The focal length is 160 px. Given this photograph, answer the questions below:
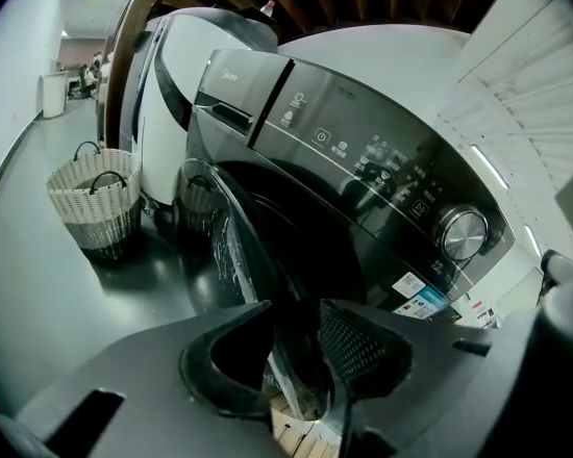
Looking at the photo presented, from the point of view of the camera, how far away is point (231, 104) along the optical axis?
195mm

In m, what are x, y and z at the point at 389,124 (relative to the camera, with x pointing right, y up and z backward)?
(0.103, 0.107, -0.123)

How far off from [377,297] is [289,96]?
0.978 feet

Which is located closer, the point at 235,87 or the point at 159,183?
the point at 235,87

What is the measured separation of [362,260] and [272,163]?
0.578 ft

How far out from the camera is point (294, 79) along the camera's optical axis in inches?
5.78

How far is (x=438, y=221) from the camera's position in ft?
0.433

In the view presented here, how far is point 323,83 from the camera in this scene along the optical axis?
136mm

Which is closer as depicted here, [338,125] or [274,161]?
[338,125]

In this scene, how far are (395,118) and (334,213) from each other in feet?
0.416

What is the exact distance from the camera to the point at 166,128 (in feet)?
1.432

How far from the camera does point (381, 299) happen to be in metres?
0.198

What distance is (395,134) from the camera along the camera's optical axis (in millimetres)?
124

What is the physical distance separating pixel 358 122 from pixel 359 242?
14.0 cm

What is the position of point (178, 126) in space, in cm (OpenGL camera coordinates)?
(-39.0, 36.2, -44.3)

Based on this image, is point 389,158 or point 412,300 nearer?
point 389,158

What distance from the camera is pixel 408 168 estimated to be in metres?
0.130
